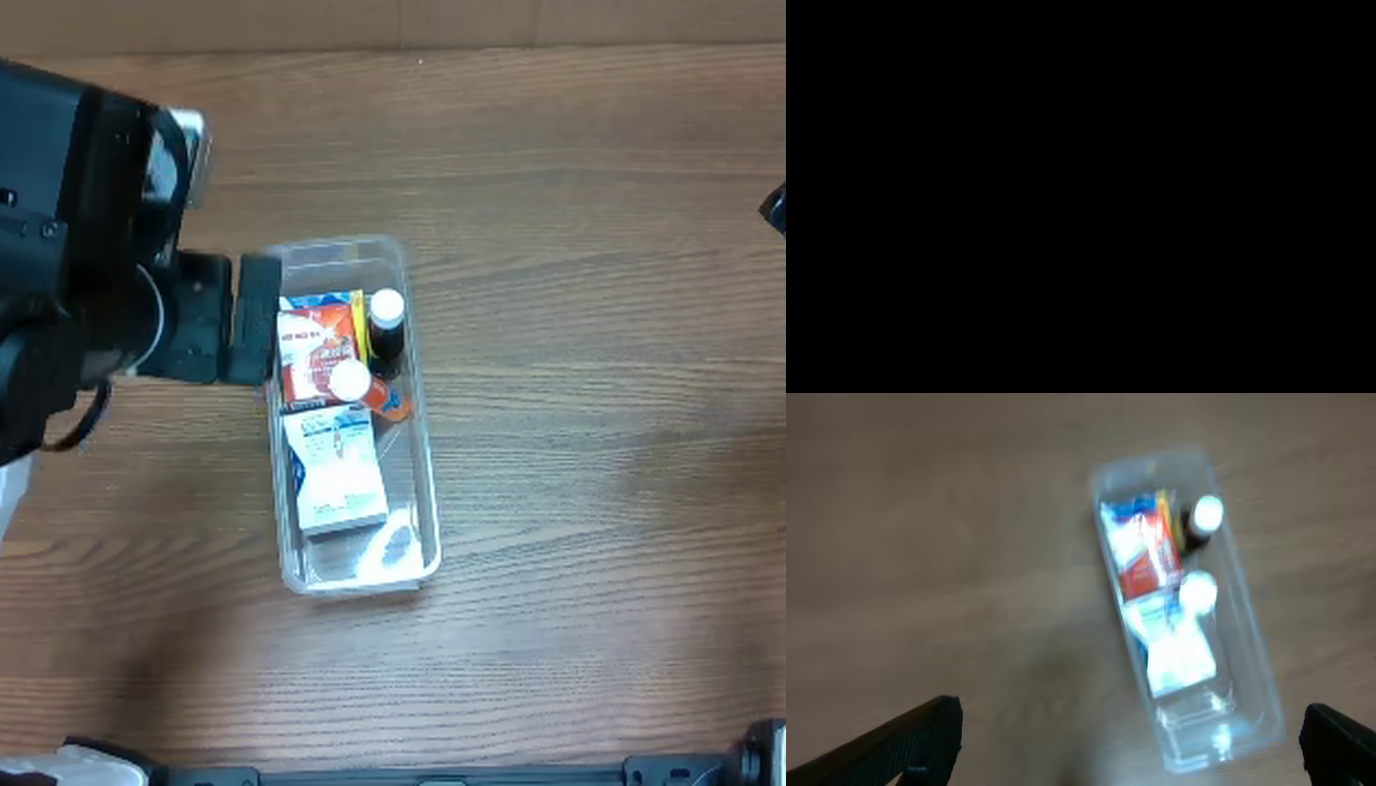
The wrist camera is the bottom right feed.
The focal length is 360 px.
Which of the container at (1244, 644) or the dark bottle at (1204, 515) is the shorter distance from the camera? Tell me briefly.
The dark bottle is nearer.
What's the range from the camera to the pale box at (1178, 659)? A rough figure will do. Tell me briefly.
I'd say 17 inches.
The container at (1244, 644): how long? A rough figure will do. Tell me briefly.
close to 16 inches
